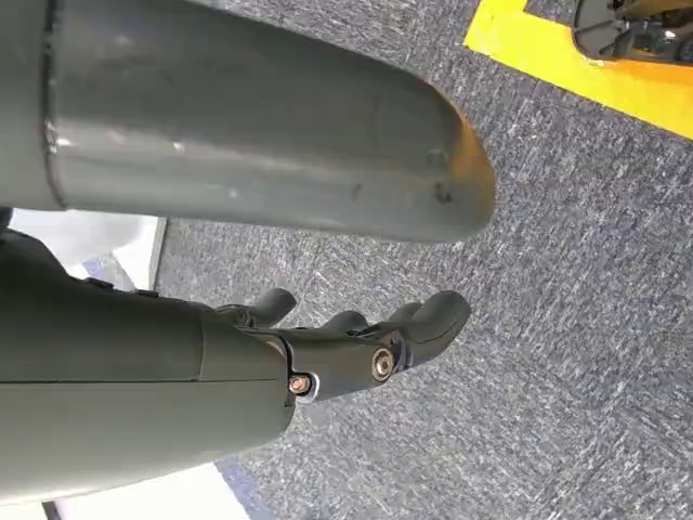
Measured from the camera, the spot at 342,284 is 0.866 m away.
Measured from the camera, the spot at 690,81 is 0.489 m away.
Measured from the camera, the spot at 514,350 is 0.660 m away.
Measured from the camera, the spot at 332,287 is 0.885 m away.
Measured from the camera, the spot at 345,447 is 0.922 m away.
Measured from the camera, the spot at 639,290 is 0.545 m away.
